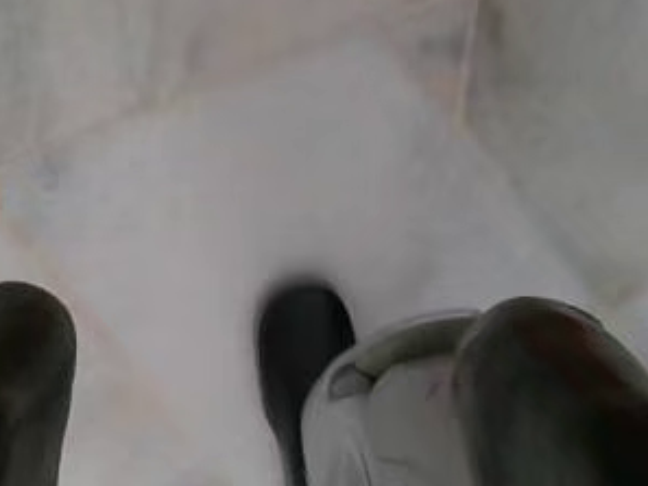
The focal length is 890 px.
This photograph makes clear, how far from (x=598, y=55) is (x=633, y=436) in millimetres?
617

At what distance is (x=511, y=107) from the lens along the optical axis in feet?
2.132

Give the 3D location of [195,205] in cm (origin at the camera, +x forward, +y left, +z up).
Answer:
(63.4, 9.4, 2.6)

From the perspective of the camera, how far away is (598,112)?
65.4 centimetres

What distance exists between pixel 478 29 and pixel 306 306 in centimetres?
22.8

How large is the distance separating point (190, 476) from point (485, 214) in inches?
11.18

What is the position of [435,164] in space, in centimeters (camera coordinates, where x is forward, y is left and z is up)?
(64.6, -7.7, 5.4)

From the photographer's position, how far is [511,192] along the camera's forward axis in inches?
25.56

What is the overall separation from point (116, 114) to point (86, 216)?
0.253 ft

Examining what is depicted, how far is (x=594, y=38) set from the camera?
2.145 ft

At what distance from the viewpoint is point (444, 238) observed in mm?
646

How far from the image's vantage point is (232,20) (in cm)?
63.8

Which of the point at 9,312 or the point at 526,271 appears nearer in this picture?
the point at 9,312

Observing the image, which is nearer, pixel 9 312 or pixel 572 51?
pixel 9 312

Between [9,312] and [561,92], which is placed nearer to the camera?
[9,312]

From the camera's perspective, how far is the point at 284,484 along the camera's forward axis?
2.088 feet

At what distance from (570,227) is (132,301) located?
316 millimetres

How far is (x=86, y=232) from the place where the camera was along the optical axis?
63.0cm

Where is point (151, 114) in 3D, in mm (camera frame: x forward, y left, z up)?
(633, 125, 92)

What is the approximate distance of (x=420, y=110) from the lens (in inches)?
25.41
